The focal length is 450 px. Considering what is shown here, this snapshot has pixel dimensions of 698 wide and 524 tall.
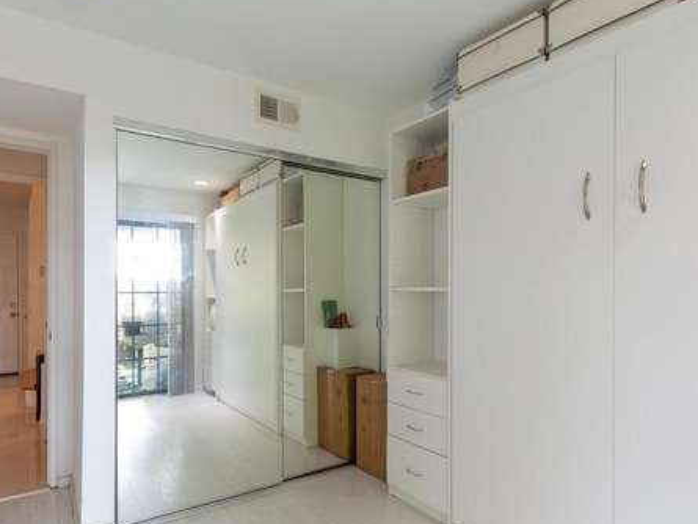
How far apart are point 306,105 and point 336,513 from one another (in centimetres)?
245

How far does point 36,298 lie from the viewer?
5742 mm

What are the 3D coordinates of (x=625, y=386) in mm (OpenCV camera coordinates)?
(965, 440, 1589)

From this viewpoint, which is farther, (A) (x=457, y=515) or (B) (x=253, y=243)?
(B) (x=253, y=243)

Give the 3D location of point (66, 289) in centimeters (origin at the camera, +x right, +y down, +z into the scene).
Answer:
(-178, 18, 281)

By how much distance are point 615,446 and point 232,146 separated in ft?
7.70

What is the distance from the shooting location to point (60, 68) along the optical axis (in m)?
2.14

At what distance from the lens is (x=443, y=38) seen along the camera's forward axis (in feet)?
7.69

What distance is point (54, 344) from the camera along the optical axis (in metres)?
2.79

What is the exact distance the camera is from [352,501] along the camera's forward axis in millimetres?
2571

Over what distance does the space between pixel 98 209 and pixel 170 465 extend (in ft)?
4.83

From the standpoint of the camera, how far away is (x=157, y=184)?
2520 millimetres

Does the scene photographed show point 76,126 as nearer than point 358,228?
Yes

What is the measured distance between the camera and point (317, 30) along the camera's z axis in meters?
2.26

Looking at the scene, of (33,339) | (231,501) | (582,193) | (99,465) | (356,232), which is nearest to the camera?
(582,193)

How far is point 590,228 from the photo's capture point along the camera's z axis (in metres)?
1.73

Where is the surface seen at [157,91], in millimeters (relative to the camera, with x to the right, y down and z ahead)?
(-1006, -885, 2412)

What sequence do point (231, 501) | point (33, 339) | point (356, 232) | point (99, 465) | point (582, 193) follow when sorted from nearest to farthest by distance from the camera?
point (582, 193), point (99, 465), point (231, 501), point (356, 232), point (33, 339)

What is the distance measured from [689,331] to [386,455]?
1.85 metres

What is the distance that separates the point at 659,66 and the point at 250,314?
2.31 m

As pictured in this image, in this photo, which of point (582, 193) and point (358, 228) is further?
point (358, 228)

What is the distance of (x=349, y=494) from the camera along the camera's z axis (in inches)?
105

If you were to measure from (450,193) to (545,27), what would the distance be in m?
0.78
